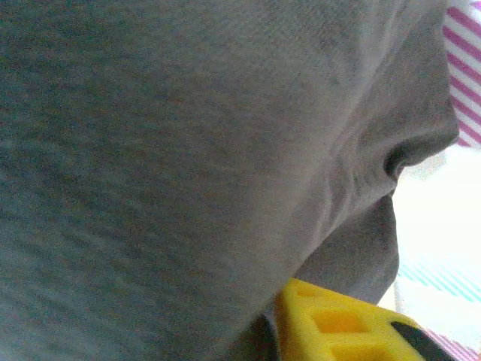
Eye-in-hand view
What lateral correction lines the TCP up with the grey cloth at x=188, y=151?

left 0.011 metres

